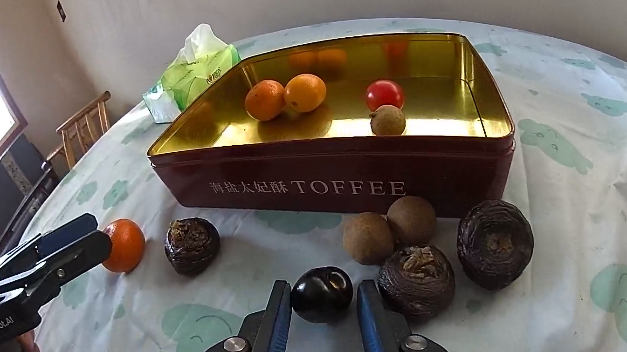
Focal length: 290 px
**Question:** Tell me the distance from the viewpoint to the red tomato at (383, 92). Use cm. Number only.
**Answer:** 20.0

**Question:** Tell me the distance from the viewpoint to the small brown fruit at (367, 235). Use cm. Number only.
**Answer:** 12.8

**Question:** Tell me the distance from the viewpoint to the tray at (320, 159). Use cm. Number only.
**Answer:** 13.8

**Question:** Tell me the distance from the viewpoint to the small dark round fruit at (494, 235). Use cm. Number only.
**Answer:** 10.6

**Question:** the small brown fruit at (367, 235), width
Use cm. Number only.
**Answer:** 2.3

